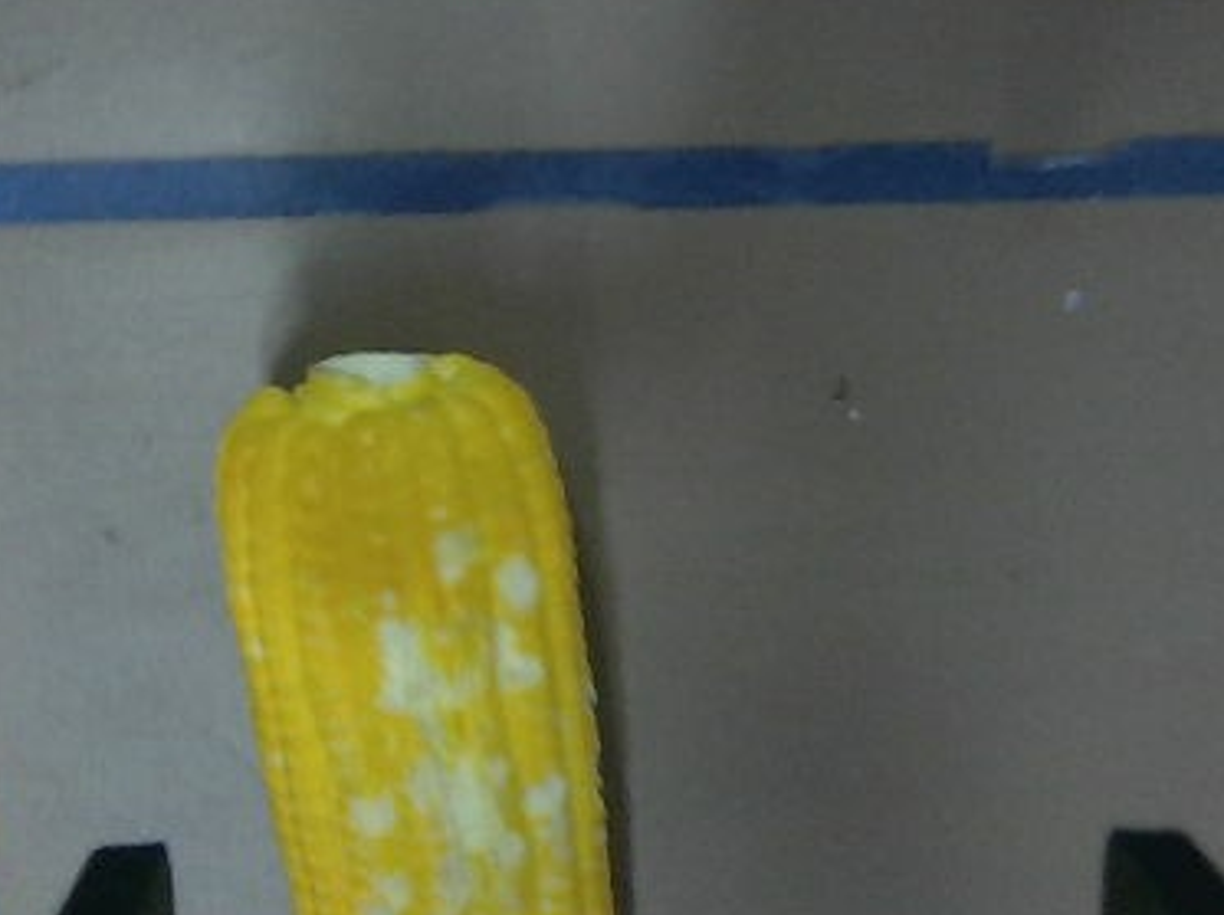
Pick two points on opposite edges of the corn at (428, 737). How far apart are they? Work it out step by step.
Physical size ~ 4.9 cm
Opposite edges: (264, 760), (592, 716)
Size in pixels = sqrt((592 - 264)**2 + (760 - 716)**2) = 331 px
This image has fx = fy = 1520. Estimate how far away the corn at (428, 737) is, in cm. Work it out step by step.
Distance from the camera = focal length * physical size / size in pixels = 1520 * 4.9 / 331 = 22.5 cm
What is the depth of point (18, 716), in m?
0.251
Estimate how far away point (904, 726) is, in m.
0.256
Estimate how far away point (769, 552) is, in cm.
24.8
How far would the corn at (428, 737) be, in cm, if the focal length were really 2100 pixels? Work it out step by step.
Distance from the camera = focal length * physical size / size in pixels = 2100 * 4.9 / 331 = 31.1 cm
